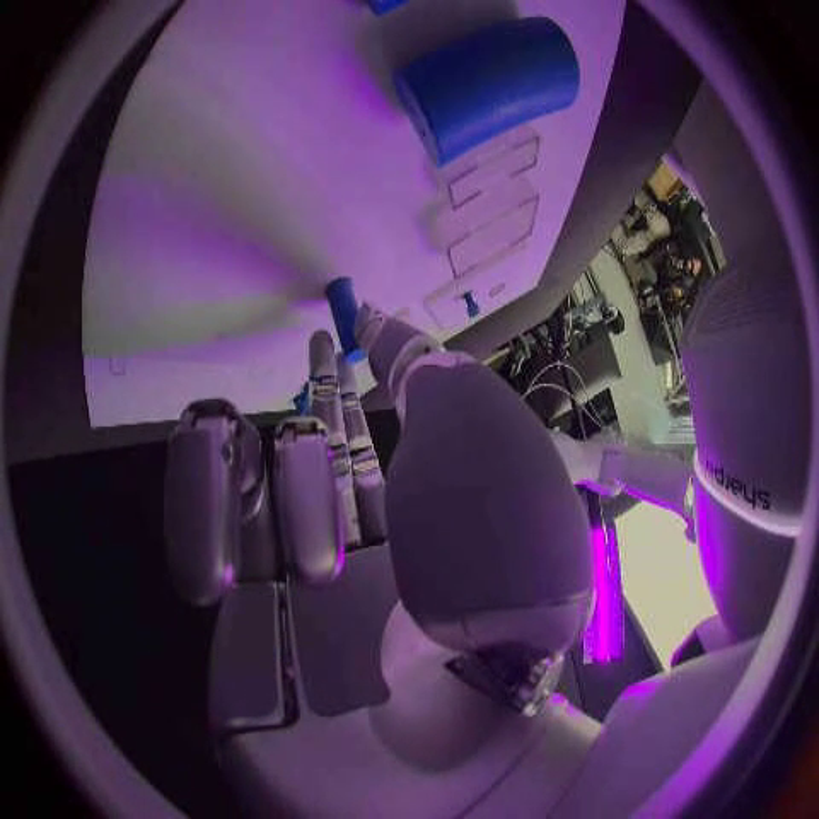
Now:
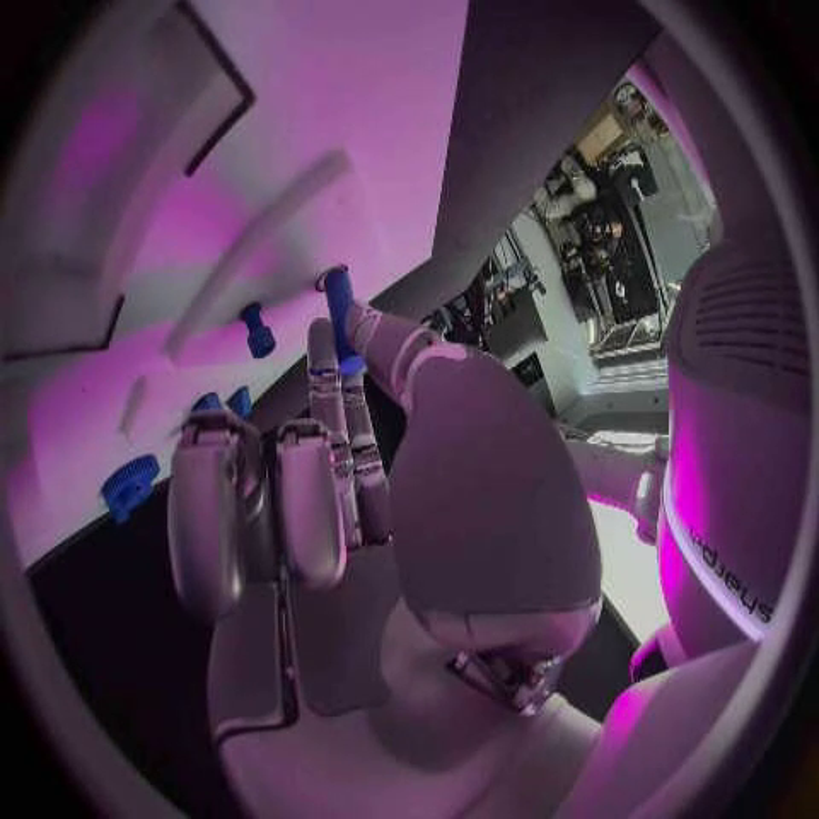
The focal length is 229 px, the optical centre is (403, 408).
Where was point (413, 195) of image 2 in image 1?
[538, 255]
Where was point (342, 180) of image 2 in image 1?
[518, 248]
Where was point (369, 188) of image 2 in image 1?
[524, 252]
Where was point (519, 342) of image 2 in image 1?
[593, 376]
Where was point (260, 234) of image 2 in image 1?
[489, 263]
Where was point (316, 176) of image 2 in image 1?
[512, 246]
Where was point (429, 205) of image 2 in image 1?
[542, 259]
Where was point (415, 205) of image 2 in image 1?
[537, 259]
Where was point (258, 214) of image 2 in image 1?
[493, 256]
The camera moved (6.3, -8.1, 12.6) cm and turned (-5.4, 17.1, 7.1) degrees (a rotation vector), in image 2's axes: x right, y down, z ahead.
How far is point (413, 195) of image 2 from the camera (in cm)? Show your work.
Match in image 1: (538, 255)
Lens distortion: too large to triangulate
Depth by eye ~ 11.1 cm
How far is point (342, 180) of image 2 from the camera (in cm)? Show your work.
Match in image 1: (518, 248)
Lens distortion: too large to triangulate
Depth by eye ~ 7.4 cm
